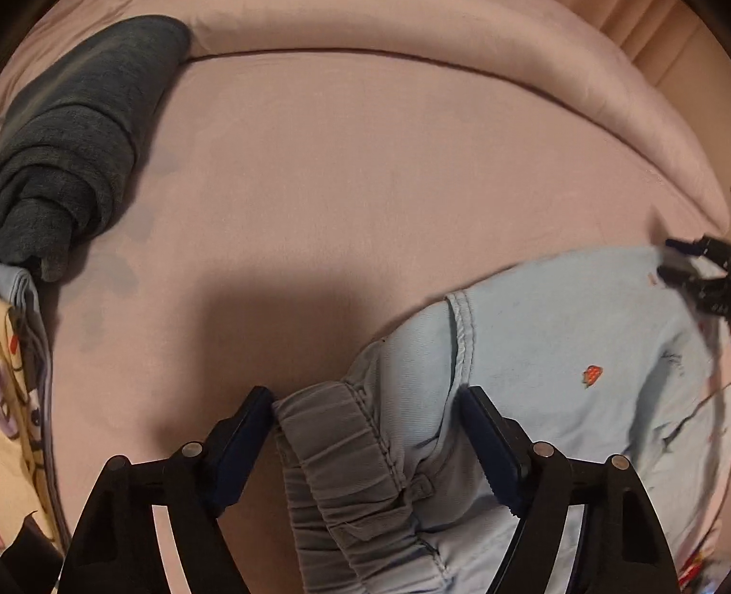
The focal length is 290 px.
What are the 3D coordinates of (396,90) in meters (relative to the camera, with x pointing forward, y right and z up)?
(0.213, 0.026, 0.181)

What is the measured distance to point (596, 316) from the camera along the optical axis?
0.483 feet

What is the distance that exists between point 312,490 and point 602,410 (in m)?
0.170

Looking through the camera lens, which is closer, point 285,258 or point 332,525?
point 332,525

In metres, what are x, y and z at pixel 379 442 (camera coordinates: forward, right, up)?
(0.103, 0.005, -0.055)

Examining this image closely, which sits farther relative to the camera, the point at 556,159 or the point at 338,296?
the point at 556,159

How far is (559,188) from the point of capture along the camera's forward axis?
197 mm

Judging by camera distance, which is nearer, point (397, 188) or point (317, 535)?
point (317, 535)

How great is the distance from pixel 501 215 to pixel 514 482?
6.59 inches

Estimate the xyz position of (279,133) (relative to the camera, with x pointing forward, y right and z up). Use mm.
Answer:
(183, -61, 117)

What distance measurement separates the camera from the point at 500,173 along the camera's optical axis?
0.195 meters

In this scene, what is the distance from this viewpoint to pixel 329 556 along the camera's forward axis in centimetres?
8.4

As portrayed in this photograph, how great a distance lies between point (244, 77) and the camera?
201 mm

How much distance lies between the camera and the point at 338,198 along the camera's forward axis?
175 mm

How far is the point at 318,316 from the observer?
5.81 inches

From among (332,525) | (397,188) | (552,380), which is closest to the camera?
(332,525)

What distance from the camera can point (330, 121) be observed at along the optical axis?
19.2 cm

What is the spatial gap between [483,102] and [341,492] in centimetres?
31.2

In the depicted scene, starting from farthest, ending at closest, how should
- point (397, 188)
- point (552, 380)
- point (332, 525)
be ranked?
point (397, 188) → point (552, 380) → point (332, 525)

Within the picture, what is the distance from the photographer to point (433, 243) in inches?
6.76

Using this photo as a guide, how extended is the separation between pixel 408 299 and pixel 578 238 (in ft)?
0.492

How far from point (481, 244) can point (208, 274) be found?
0.162m

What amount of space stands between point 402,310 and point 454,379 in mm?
49
